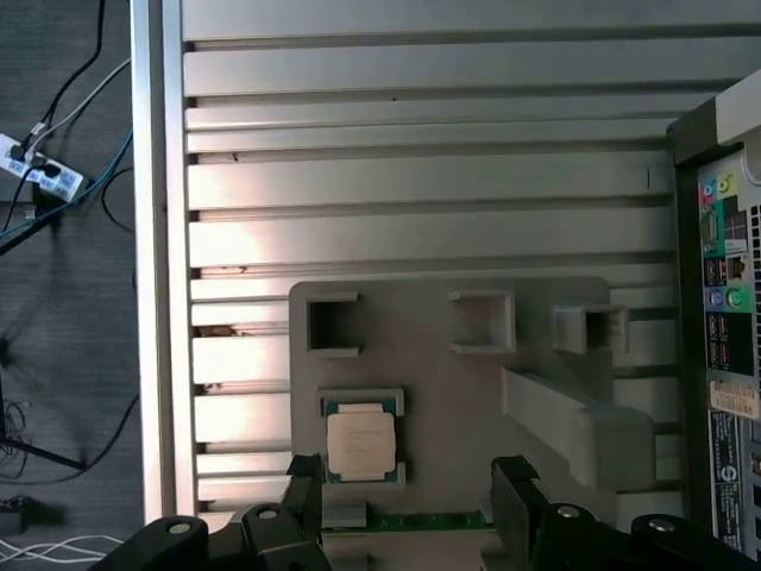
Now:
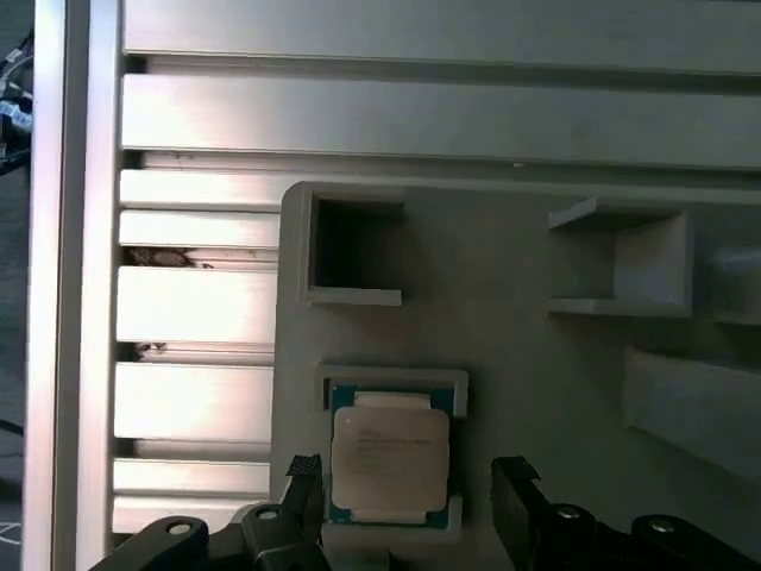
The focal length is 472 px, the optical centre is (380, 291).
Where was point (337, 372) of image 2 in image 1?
[327, 394]
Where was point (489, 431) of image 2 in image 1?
[421, 423]
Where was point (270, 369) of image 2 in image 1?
[288, 394]
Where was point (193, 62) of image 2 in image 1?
[229, 212]
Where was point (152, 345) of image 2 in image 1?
[214, 384]
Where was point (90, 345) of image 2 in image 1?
[178, 388]
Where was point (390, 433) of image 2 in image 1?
[360, 427]
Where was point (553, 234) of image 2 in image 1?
[452, 303]
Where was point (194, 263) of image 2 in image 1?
[236, 332]
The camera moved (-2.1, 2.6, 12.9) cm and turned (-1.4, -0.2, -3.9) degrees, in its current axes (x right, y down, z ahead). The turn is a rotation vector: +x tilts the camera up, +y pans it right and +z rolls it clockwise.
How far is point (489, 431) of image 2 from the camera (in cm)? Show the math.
Same point in image 1: (421, 423)
Lens distortion: small
Without the rotation = (421, 423) rotated by (1.4, 0.2, 3.9) degrees = (414, 413)
Shift in x = 414 - 489 = -75 px
Pixels from centre = 414 - 380 = 34 px
Depth = (focal length · move right - pixels from centre · move ahead) / shift = (472 · (-2.1) - 34 · 12.9) / (-75) = (-991.2 - 438.6) / (-75) = -1429.8 / (-75) = 19.1 cm
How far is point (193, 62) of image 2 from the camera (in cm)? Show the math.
Same point in image 1: (229, 212)
Lens distortion: small
Without the rotation = (229, 212) rotated by (1.4, 0.2, 3.9) degrees = (236, 190)
Shift in y = 190 - 62 = 128 px
Pixels from centre = 190 - 291 = -101 px
Depth = (focal length · move down - pixels from centre · move ahead) / shift = (472 · 2.6 - (-101) · 12.9) / 128 = (1227.2 - (-1302.9)) / 128 = 2530.1 / 128 = 19.8 cm
